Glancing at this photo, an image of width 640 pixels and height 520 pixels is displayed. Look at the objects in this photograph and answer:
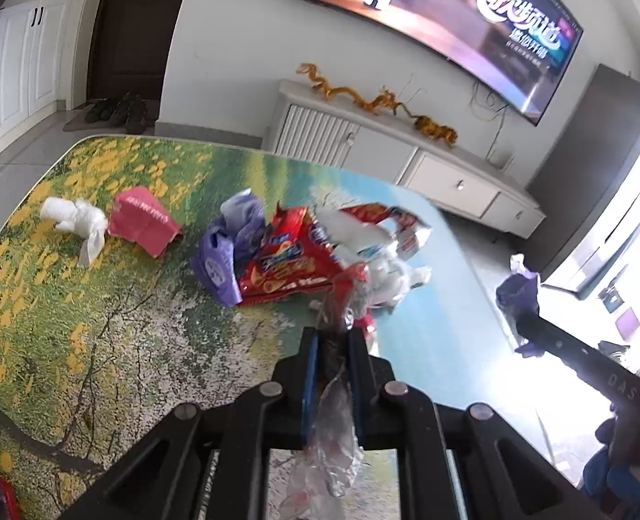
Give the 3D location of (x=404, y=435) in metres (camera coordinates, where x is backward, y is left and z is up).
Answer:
(-0.059, -0.021, -0.045)

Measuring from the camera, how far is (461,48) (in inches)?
35.89

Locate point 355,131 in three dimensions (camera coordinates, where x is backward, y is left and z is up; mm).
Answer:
(-1031, -137, 515)

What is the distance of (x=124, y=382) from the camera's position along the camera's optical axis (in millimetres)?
129

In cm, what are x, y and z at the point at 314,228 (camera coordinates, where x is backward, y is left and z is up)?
(-21.3, 0.4, 2.4)

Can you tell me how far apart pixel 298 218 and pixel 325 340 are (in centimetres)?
11.2

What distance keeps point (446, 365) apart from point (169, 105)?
151.0cm

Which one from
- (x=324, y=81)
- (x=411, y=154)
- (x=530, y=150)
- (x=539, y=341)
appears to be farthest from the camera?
(x=530, y=150)

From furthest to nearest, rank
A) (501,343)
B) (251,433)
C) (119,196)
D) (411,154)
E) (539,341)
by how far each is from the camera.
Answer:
(411,154) > (501,343) > (119,196) > (539,341) > (251,433)

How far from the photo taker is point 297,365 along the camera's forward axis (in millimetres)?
88

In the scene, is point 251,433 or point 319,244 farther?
point 319,244

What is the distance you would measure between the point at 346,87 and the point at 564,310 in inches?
79.69

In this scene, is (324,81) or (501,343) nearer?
(501,343)

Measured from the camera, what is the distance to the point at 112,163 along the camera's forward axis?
0.848 feet

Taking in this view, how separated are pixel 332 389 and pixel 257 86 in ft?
4.39

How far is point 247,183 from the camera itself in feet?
1.01

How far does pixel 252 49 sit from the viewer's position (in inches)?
37.60

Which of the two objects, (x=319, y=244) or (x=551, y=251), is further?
(x=551, y=251)

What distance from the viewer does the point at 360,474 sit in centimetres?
13.6

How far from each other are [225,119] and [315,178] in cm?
111.3

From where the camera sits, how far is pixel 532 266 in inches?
61.52

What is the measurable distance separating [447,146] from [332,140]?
62.7 centimetres

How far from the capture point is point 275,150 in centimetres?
106.7
